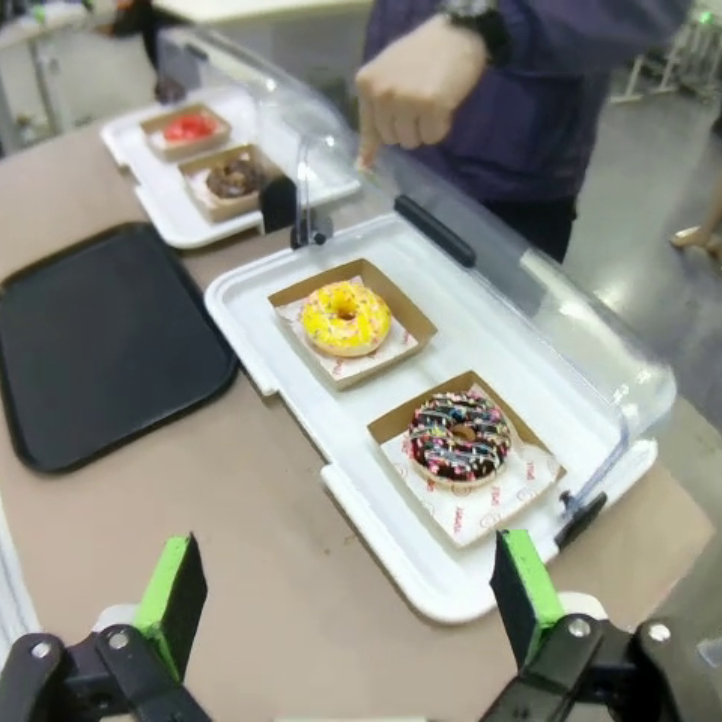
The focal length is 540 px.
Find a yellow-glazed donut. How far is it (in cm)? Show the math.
Pixel: (346, 322)
Opposite edges: (301, 318), (390, 318)
Span in the image = 390 − 301 = 89 px
Real span ≈ 9.3 cm
Depth = focal length × real span / span in the image = 540 × 9.3 / 89 = 56.4 cm
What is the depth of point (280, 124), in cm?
60.7
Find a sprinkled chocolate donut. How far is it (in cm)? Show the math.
Pixel: (461, 442)
Opposite edges: (409, 439), (510, 439)
Span in the image = 510 − 409 = 101 px
Real span ≈ 9.1 cm
Depth = focal length × real span / span in the image = 540 × 9.1 / 101 = 48.7 cm
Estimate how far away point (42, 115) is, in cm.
258.9
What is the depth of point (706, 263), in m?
2.21
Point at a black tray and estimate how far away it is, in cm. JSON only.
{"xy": [109, 346], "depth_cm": 56.0}
